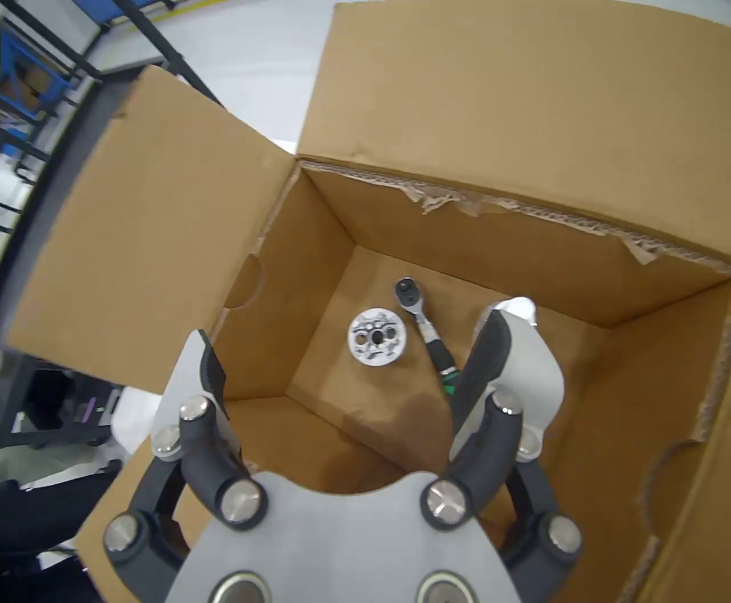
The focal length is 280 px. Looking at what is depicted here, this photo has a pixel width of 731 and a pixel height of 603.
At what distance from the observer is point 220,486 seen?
0.061m

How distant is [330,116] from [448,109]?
92 millimetres

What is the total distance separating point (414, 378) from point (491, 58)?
28.4 centimetres

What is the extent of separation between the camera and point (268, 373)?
31.0 cm

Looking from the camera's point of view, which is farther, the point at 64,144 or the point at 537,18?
the point at 64,144

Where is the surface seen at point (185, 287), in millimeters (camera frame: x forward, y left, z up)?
(214, 135, 11)

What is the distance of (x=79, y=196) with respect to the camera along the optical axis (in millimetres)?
175

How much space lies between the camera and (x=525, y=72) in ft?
0.495

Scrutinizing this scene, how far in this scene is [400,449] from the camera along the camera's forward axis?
0.977 feet

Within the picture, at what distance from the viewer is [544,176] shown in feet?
0.497

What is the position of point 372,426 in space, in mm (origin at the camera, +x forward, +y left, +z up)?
(313, -17, -143)

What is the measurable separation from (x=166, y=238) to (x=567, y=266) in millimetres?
296

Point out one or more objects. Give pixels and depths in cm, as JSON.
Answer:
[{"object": "ratchet", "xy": [426, 331], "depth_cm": 29.9}, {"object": "metal disc", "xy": [377, 343], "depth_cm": 27.8}, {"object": "box", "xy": [503, 103], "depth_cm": 15.8}]

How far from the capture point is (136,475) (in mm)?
193

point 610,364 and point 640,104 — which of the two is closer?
point 640,104

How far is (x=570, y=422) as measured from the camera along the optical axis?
24.9cm

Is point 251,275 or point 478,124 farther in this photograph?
point 251,275

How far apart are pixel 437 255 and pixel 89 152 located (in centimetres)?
67.0
